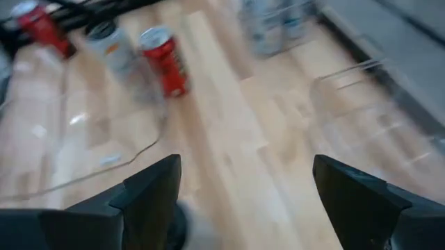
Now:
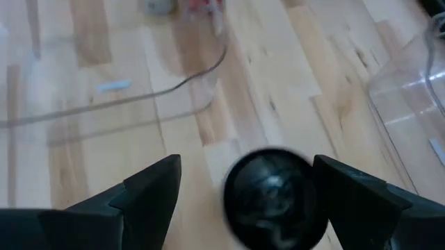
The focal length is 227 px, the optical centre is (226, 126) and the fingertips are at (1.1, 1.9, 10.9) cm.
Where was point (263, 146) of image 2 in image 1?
[222, 195]
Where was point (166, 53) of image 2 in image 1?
[147, 130]
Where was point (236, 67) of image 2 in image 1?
[198, 132]
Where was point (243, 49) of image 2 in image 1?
[203, 118]
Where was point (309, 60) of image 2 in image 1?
[257, 118]
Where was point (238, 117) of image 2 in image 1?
[201, 173]
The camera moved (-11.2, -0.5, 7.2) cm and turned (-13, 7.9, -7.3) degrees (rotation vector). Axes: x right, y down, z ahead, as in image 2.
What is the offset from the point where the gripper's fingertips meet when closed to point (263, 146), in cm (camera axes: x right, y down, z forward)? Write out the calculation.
Match in image 1: (222, 195)
Lens distortion: small
Corrected for the turn = (222, 195) rotated by (13, -7.9, 7.3) degrees = (186, 139)
Shift in x = 186 − 263 = -77 px
Pixels from centre = 186 − 226 = -40 px
Depth = (focal length × move right − pixels from centre × move ahead) ÷ shift = (227 × (-11.2) − (-40) × 7.2) ÷ (-77) = (-2542.4 − (-288)) ÷ (-77) = -2254.4 ÷ (-77) = 29.3 cm
Right of the camera = (x − centre x) × depth ÷ focal length = (263 − 226) × 29.3 ÷ 227 = 4.8 cm
Down from the camera = (y − centre y) × depth ÷ focal length = (146 − 126) × 29.3 ÷ 227 = 2.6 cm
From the fingertips = (right, down, depth) − fingertips = (4.8, 2.6, 29.3) − (1.1, 1.9, 10.9) = (3.7, 0.7, 18.4) cm
If I closed now, would that point be between the fingertips? no
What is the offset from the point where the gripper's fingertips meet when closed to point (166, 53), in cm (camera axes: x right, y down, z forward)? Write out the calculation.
Match in image 1: (147, 130)
Lens distortion: small
Corrected for the turn = (147, 130) rotated by (13, -7.9, 7.3) degrees = (111, 63)
Shift in x = 111 − 166 = -55 px
Pixels from centre = 111 − 226 = -115 px
Depth = (focal length × move right − pixels from centre × move ahead) ÷ shift = (227 × (-11.2) − (-115) × 7.2) ÷ (-55) = (-2542.4 − (-828)) ÷ (-55) = -1714.4 ÷ (-55) = 31.2 cm
Right of the camera = (x − centre x) × depth ÷ focal length = (166 − 226) × 31.2 ÷ 227 = -8.2 cm
Down from the camera = (y − centre y) × depth ÷ focal length = (53 − 126) × 31.2 ÷ 227 = -10.0 cm
From the fingertips = (right, down, depth) − fingertips = (-8.2, -10.0, 31.2) − (1.1, 1.9, 10.9) = (-9.3, -11.9, 20.3) cm
If I closed now, would that point be between the fingertips? no
